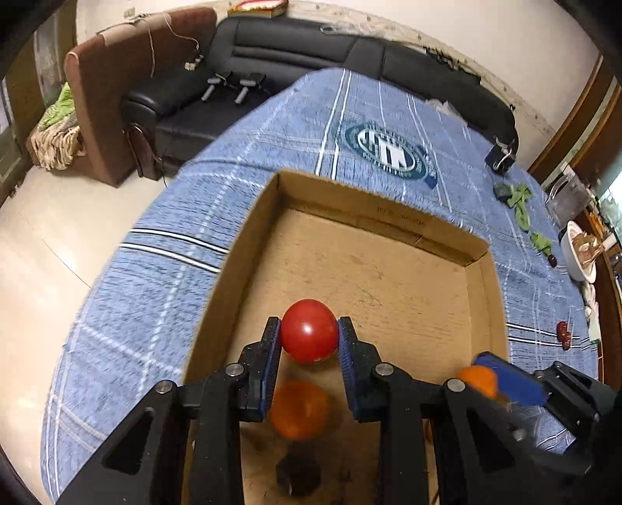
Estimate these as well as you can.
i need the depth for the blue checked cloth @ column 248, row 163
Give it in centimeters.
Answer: I'd say 20.3 cm.
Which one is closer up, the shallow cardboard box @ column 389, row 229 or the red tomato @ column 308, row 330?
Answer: The red tomato sits closer.
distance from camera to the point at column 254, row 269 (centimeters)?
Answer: 15.9 cm.
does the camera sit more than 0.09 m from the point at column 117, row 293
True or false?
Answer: true
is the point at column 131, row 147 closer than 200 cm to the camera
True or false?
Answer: true
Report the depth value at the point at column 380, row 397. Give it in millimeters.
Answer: Maybe 67 mm.
